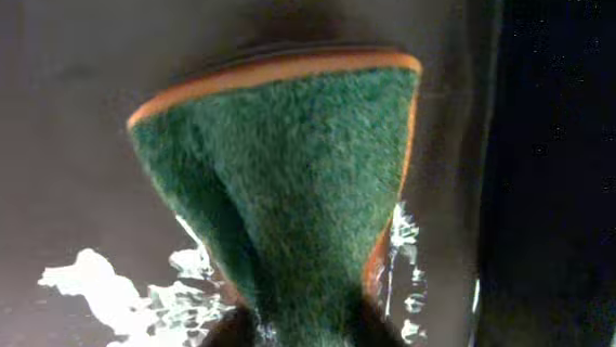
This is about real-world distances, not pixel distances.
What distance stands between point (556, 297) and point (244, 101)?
80mm

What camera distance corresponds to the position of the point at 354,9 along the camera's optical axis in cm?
7.7

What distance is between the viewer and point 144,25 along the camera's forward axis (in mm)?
77

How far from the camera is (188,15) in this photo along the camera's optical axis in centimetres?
7.7

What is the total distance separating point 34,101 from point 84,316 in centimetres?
6.2

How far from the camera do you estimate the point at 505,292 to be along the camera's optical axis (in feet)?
0.299

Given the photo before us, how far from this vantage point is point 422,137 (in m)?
0.089

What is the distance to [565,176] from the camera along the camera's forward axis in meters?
0.069

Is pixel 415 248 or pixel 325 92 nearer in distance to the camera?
pixel 325 92

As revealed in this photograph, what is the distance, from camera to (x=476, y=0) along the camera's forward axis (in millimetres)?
78

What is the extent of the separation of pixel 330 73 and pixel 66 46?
0.193 feet

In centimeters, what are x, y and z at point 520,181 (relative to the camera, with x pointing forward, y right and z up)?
(8.1, 4.9, -0.2)

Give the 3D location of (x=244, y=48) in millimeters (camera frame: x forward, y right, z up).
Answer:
(80, -14, 28)

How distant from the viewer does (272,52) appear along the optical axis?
8.0 cm

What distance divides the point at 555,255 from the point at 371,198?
40 mm

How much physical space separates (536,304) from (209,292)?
0.276 ft

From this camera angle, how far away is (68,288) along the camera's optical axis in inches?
3.88

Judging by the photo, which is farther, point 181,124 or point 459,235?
point 459,235

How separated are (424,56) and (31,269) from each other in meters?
0.118

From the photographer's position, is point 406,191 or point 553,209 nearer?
point 553,209

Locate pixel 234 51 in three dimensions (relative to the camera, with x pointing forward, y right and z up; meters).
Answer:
(0.080, -0.017, 0.027)
